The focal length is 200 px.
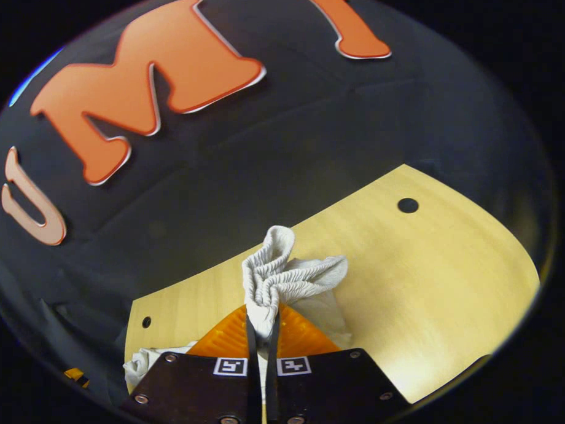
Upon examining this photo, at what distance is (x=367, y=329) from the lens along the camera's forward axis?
0.868 ft

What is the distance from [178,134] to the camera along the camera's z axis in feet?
1.07

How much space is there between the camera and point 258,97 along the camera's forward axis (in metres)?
0.33

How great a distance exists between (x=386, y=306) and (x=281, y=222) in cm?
36.9

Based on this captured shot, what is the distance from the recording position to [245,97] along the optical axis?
326 mm

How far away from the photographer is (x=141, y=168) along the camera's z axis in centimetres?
33.3

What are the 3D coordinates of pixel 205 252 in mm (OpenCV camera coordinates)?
(-220, 133, 522)

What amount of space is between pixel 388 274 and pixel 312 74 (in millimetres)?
501

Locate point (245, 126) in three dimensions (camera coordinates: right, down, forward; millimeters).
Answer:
(-71, -202, 371)

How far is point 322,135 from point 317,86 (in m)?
0.14

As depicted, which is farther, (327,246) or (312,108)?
(327,246)

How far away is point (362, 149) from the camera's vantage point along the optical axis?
1.645 feet

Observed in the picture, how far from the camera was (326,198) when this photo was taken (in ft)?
1.84

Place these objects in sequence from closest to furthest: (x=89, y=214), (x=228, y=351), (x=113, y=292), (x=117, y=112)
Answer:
(x=228, y=351)
(x=117, y=112)
(x=89, y=214)
(x=113, y=292)

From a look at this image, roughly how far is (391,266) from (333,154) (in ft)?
1.11

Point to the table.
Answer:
(448, 282)

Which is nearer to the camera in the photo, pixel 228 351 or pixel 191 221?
pixel 228 351

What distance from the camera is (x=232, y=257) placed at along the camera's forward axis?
0.56 meters
